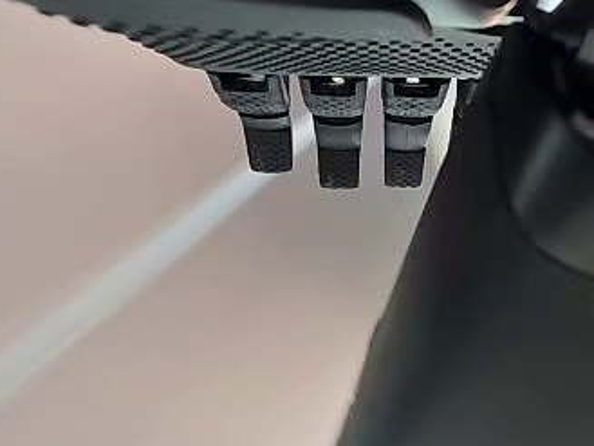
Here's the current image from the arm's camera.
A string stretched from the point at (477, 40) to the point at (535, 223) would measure 0.028 m.
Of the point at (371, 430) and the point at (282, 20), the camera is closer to the point at (282, 20).
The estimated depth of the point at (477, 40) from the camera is 0.074 m.
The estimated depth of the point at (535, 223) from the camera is 0.068 m.
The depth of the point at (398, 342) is 0.095 m.
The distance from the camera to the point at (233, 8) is 0.062 m.
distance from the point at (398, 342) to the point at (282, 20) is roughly 0.057 m
